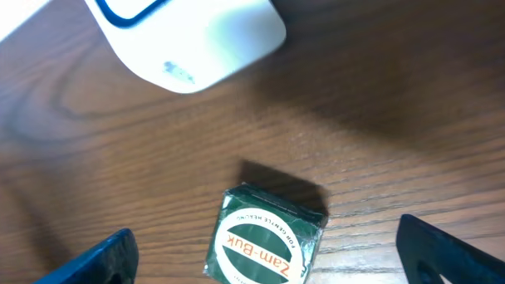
1. How much does the wrist need to advance for the fingertips to be even with the green Zam-Buk box at [267, 232]? [cm] Tell me briefly.
5.1 cm along the approach axis.
2. Is the white scanner at [184, 41] higher or lower than the gripper's aim point in the wrist camera, and by what distance? [cm] Answer in a sentence.
I'd say 6.3 cm up.
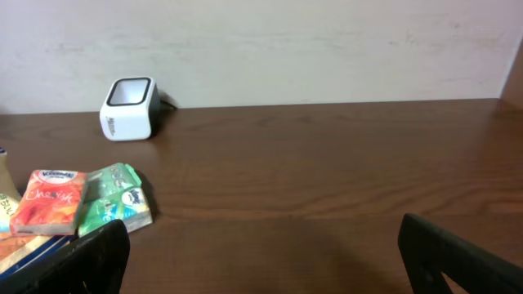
3. How much does the wrist need to advance for the fingertips to be even with the orange Kleenex pack at [46, 213]? [cm] Tell me briefly.
13.5 cm along the approach axis.
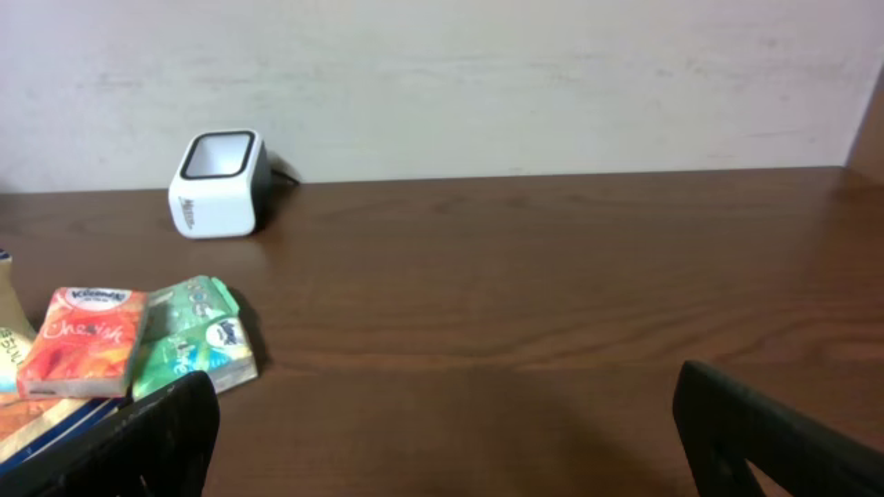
4. How much does the wrist need to advance for the fingertips to be even with the orange Kleenex pack at [78, 361]? [cm] Tell me briefly.
13.5 cm along the approach axis.
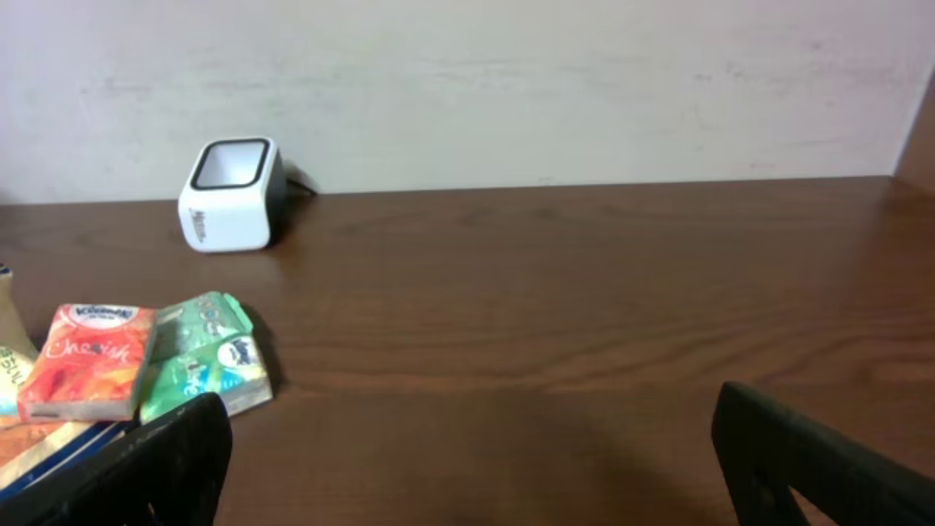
5. How much does the wrist need to advance for the fingertips to be even with the orange Kleenex pack at [82, 382]? [cm] Tell me briefly.
13.5 cm along the approach axis.
